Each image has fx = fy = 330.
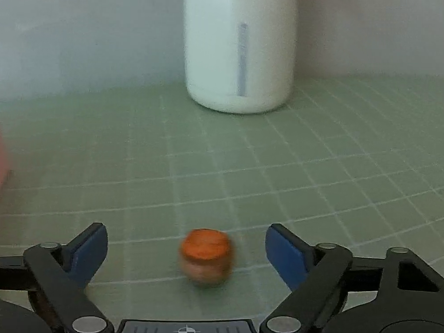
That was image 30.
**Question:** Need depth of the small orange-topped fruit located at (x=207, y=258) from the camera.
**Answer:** Approximately 17.0 centimetres.

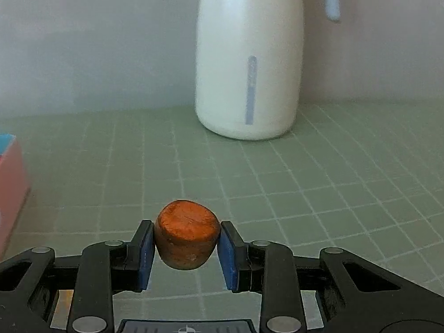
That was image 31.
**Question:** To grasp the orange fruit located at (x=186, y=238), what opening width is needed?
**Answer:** Approximately 2.7 centimetres.

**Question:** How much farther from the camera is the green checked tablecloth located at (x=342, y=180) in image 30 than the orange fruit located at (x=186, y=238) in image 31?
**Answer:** 12.8 centimetres.

